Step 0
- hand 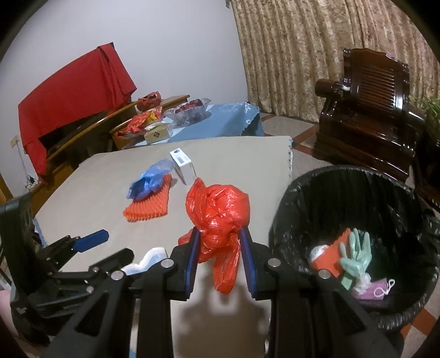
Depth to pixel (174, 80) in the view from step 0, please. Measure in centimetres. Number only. 164.4
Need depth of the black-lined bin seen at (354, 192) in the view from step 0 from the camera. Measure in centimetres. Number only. 28.1
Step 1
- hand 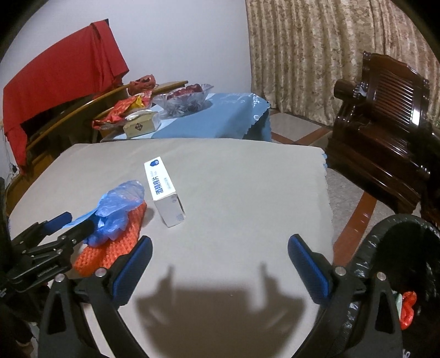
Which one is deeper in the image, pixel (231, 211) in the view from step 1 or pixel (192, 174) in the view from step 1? pixel (192, 174) in the view from step 1
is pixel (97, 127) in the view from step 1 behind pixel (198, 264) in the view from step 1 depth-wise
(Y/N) Y
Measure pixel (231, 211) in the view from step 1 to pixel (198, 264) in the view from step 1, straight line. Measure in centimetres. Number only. 8.7
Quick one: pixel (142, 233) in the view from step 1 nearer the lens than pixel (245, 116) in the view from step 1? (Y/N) Y
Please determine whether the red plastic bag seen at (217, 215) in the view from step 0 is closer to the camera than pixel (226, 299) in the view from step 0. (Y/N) Y
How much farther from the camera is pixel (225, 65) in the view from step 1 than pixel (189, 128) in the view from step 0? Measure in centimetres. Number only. 96.8
